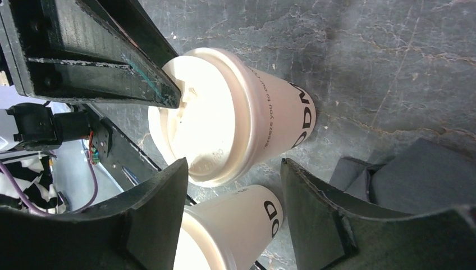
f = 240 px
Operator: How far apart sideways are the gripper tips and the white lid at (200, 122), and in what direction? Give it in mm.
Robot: Left 20 mm.
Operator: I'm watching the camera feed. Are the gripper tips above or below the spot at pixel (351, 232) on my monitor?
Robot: Above.
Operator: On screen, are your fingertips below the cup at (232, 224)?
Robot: No.
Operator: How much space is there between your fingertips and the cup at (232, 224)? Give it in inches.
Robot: 3.0 in.
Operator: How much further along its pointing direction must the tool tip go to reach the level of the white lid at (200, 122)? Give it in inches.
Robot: 0.6 in.
